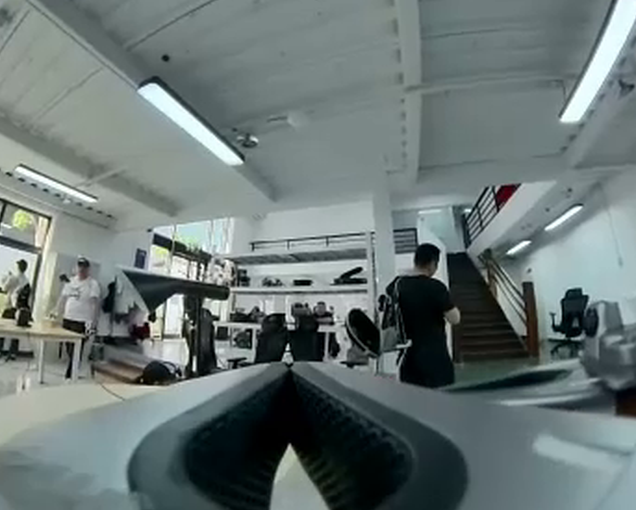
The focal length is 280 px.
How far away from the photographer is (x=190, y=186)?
3.10 m

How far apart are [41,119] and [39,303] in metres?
2.64

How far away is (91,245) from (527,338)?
6.59 m

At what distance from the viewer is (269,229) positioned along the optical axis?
15.843 ft

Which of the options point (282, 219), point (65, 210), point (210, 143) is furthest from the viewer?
point (282, 219)

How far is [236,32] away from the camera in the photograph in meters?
1.23

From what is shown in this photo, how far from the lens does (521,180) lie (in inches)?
102.37

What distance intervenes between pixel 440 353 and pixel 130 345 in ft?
15.09

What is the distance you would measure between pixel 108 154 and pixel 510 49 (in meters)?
3.56

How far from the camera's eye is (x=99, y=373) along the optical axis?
2.81 meters

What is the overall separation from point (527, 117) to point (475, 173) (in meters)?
0.80

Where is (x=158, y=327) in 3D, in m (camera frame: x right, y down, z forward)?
(-2.941, 1.438, 4.711)

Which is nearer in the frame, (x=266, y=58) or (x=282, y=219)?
(x=266, y=58)

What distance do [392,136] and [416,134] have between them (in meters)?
0.31

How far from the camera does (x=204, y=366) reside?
2164 millimetres

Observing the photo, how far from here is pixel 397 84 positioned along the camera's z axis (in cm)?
171.4

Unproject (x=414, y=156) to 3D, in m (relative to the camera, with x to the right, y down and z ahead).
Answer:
(0.878, -0.856, 2.371)

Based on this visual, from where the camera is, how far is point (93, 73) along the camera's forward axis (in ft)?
4.25

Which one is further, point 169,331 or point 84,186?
point 169,331

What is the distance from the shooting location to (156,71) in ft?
4.60

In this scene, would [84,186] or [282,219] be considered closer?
[84,186]

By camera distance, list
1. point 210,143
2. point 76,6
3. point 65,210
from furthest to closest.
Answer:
point 65,210
point 210,143
point 76,6

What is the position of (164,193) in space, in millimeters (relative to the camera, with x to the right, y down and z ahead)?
(-2011, -778, 3250)
